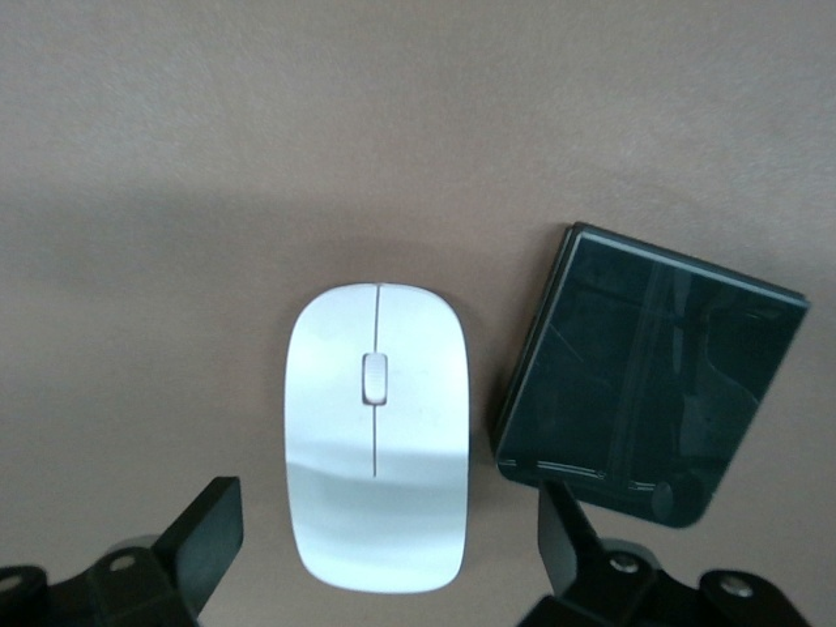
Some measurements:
Which way, left or right in the image, would the white mouse near [376, 439] be shoved if the black phone near [651, 371] were pushed straight into it? -> left
Coming at the black phone near [651, 371] from the side nearest the gripper: is that from the left or right in the image? -> left
